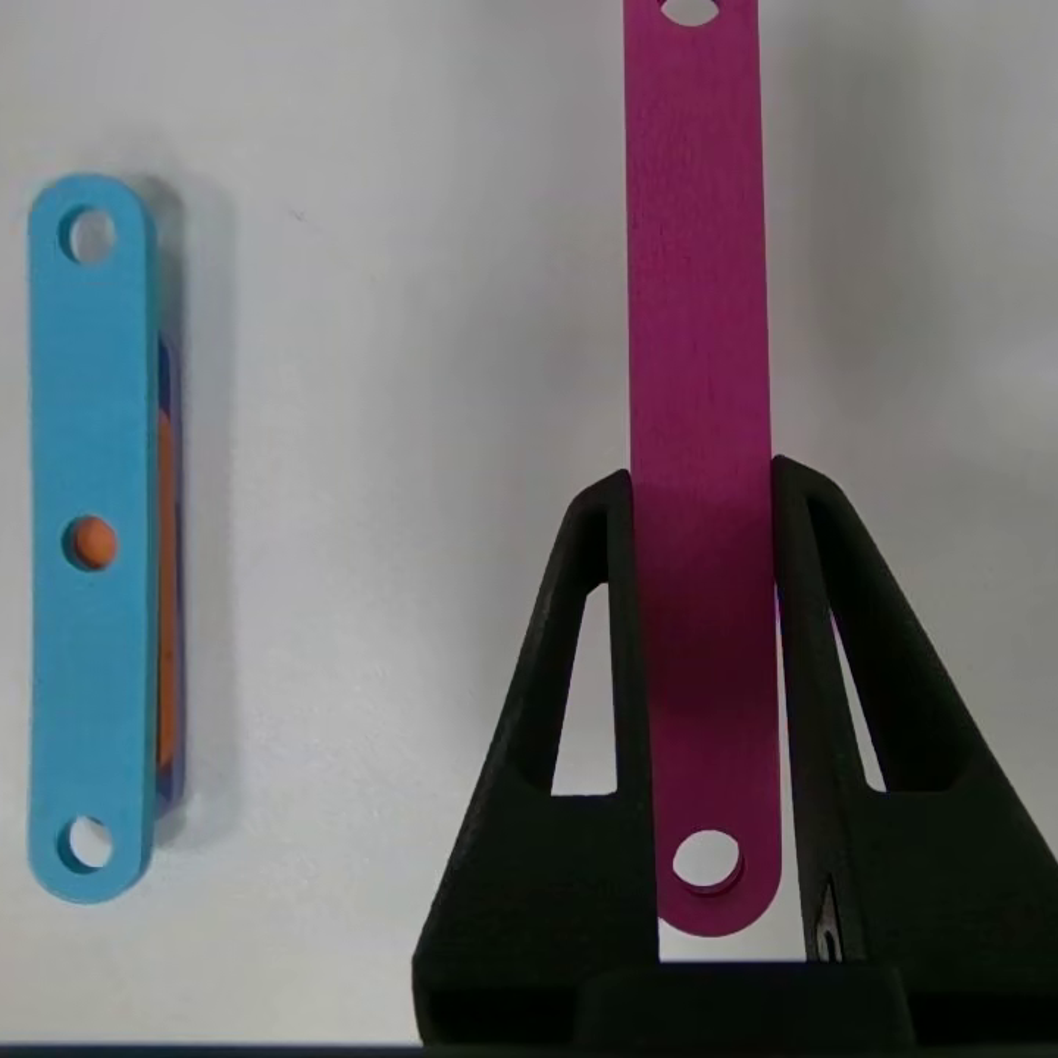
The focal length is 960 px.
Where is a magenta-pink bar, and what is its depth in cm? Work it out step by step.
Position in the image: (703, 443)
Edge pixels: (629, 469), (770, 466)
Span in the image = √((770 - 629)² + (469 - 466)²) = 141 px
True span ≈ 1.9 cm
Depth = focal length × true span / span in the image = 960 × 1.9 / 141 = 12.9 cm
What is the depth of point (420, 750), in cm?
16.6
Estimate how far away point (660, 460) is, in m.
0.128
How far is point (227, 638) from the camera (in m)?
0.167
